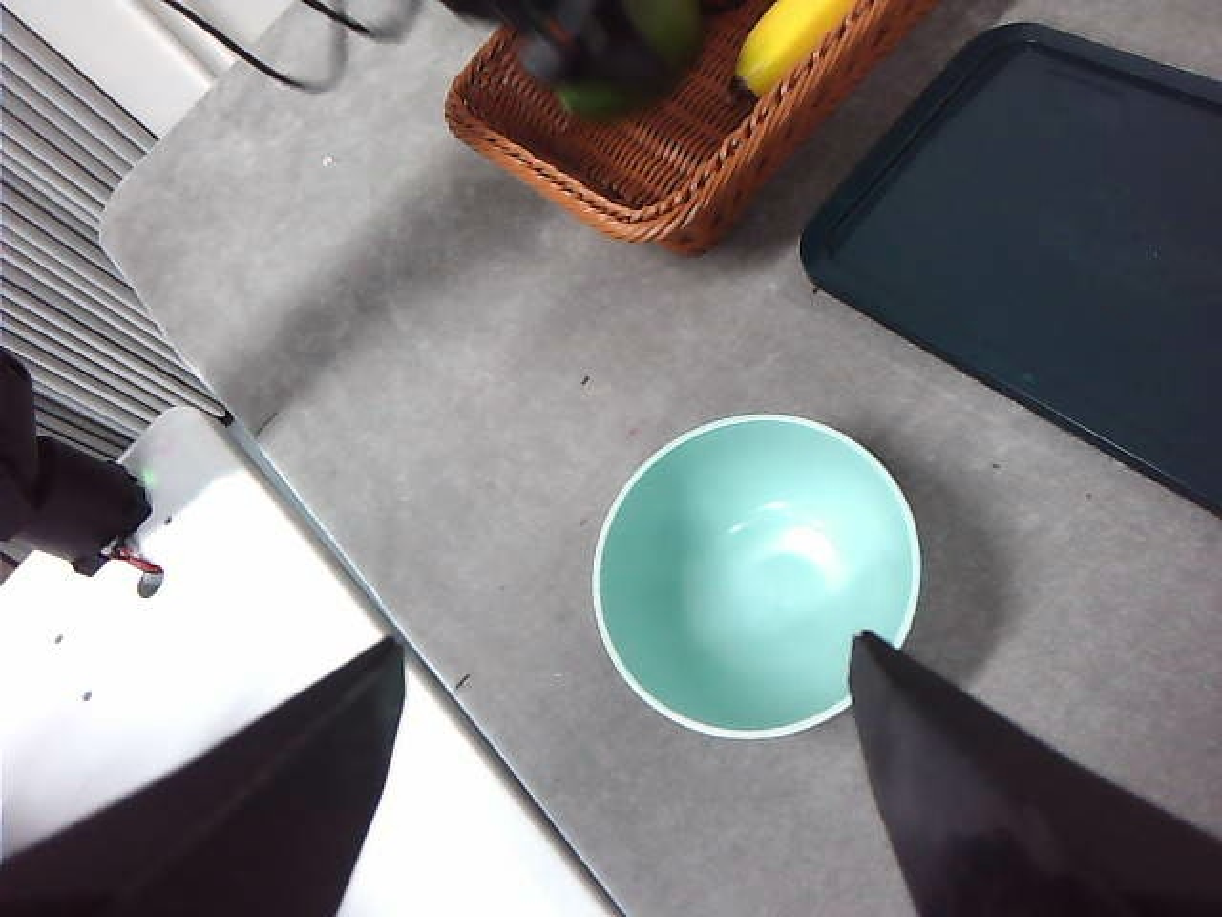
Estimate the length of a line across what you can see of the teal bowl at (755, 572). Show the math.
Physical size ≈ 11.8 cm
Opposite edges: (644, 699), (864, 450)
Apparent size = √((864 - 644)² + (699 - 450)²) = 332 px
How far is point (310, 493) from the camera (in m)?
0.483
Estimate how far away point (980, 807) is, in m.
0.085
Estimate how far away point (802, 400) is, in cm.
39.0
